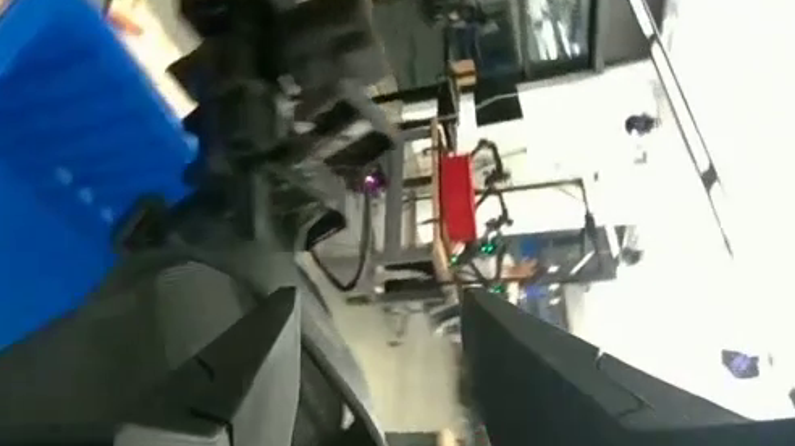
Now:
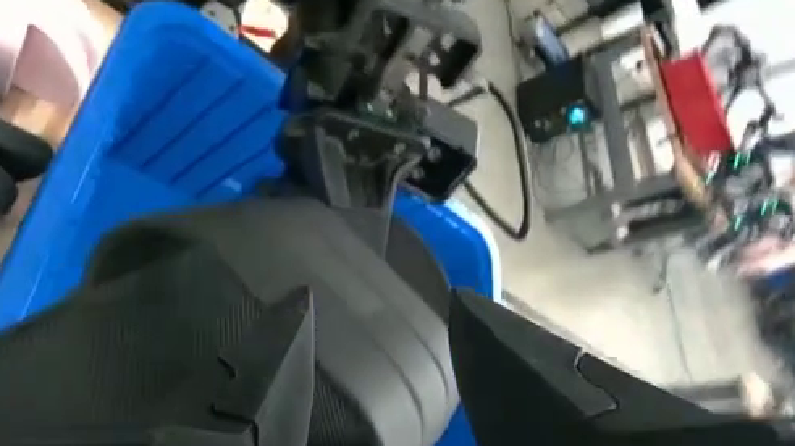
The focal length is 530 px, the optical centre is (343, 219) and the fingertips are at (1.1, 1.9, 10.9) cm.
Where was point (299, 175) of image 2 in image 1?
[218, 208]
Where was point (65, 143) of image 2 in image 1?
out of view
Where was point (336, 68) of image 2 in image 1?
[264, 121]
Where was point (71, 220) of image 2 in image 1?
out of view
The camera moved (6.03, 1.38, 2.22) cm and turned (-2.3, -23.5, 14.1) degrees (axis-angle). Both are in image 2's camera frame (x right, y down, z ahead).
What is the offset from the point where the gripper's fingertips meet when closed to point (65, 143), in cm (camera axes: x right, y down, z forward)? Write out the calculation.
In image 1: out of view, so can't triangulate
Depth by eye ≈ 29.3 cm
Right of the camera ≈ -15.5 cm
Down from the camera ≈ -4.3 cm
From the fingertips = (right, down, depth) - fingertips = (-15.5, -4.3, 29.3) - (1.1, 1.9, 10.9) = (-16.6, -6.2, 18.4) cm
Between the fingers? no
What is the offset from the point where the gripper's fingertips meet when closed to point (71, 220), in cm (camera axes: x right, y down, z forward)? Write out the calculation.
In image 1: out of view, so can't triangulate
Depth by eye ≈ 28.4 cm
Right of the camera = (x - centre x) · depth / focal length = (71 - 343) · 28.4 / 530 = -14.6 cm
Down from the camera = (y - centre y) · depth / focal length = (220 - 219) · 28.4 / 530 = 0.1 cm
From the fingertips = (right, down, depth) - fingertips = (-14.6, 0.1, 28.4) - (1.1, 1.9, 10.9) = (-15.7, -1.8, 17.5) cm
Between the fingers? no
